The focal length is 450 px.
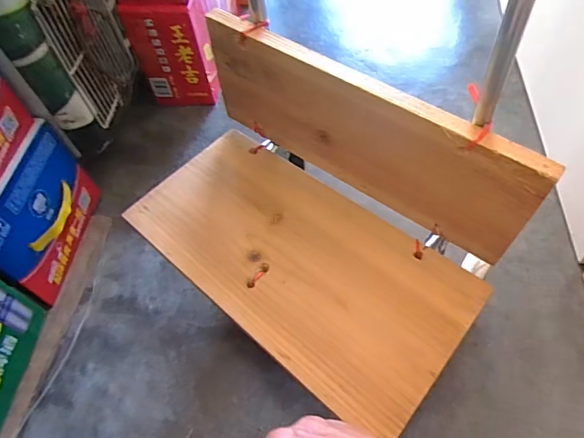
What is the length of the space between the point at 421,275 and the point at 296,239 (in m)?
0.127

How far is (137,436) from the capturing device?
22.95 inches

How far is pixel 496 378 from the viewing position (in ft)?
1.821

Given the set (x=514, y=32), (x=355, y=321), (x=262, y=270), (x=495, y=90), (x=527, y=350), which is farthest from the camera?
(x=527, y=350)

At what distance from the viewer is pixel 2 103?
583 mm

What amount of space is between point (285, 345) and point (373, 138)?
19.8 centimetres

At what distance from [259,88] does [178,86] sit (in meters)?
0.450

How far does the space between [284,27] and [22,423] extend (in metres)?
0.891

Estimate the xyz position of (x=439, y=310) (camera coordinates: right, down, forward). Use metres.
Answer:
(0.132, 0.082, 0.399)

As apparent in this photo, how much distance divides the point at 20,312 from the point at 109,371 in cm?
13.7

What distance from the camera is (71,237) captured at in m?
0.716

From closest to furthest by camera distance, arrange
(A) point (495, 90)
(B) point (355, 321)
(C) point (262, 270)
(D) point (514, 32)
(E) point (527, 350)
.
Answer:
(D) point (514, 32), (A) point (495, 90), (B) point (355, 321), (C) point (262, 270), (E) point (527, 350)

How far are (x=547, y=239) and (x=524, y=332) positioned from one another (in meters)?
0.154

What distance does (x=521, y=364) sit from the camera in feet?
1.828

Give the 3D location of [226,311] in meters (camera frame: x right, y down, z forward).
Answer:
(-0.060, 0.085, 0.427)

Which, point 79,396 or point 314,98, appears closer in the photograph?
point 314,98

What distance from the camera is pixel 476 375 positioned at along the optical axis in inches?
22.20

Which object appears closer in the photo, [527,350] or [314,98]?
[314,98]

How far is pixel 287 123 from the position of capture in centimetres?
48.5

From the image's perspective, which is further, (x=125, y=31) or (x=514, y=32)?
(x=125, y=31)

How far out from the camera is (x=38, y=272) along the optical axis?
653 millimetres

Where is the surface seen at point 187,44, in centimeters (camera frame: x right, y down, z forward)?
(-18.1, -30.6, 78.4)

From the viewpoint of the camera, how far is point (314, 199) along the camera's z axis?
0.479 meters
